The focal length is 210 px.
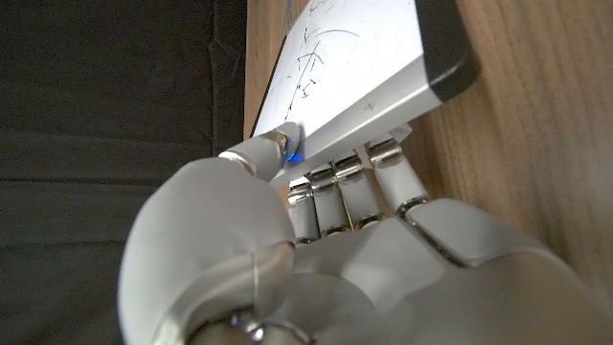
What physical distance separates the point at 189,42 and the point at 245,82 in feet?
0.557

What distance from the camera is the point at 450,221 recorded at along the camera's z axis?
7.0 cm

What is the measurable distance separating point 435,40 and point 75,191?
0.576m

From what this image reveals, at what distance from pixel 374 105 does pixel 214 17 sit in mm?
746

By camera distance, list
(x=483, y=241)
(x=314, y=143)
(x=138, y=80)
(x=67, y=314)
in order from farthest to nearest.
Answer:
(x=138, y=80), (x=67, y=314), (x=314, y=143), (x=483, y=241)

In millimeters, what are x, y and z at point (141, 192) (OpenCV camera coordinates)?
(-342, 27, 454)

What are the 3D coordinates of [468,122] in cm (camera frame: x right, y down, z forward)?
(12.8, -4.0, 16.4)

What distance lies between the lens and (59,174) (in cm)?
39.3

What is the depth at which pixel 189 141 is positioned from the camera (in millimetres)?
529

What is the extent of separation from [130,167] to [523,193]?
597mm

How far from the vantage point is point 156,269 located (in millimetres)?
45

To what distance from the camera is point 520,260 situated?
5.3 centimetres

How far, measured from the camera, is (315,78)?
13.9 centimetres

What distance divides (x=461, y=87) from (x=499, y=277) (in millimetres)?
53

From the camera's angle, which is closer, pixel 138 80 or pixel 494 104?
pixel 494 104

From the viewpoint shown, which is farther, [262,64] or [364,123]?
[262,64]

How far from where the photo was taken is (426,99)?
2.93 inches

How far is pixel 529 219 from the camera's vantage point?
0.134m

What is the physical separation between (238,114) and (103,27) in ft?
1.081

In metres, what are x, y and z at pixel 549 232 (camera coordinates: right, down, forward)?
(0.147, 0.030, 0.127)

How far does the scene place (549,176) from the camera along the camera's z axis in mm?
128

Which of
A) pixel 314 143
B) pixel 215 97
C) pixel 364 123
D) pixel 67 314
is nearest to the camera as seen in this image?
pixel 364 123
